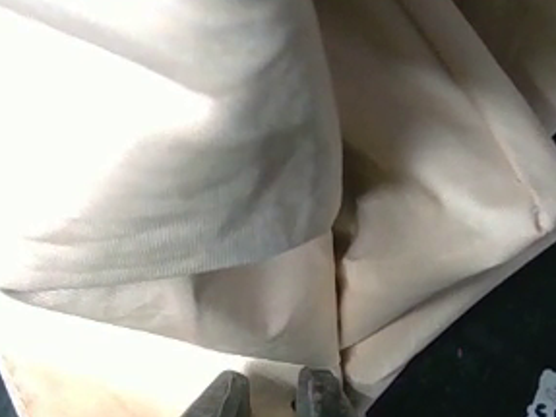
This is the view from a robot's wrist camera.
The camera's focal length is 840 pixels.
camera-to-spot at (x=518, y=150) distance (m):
0.105
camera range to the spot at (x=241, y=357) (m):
0.137
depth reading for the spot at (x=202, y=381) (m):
0.146
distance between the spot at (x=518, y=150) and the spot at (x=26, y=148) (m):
0.063
